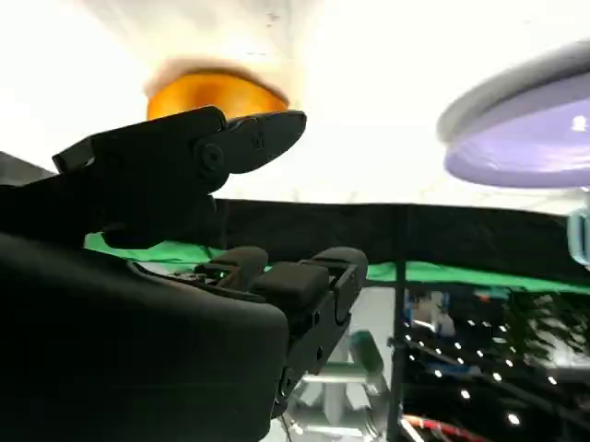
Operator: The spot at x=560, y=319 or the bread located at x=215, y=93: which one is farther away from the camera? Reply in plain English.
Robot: Given the spot at x=560, y=319 and the bread located at x=215, y=93, the farther one from the lens is the spot at x=560, y=319.
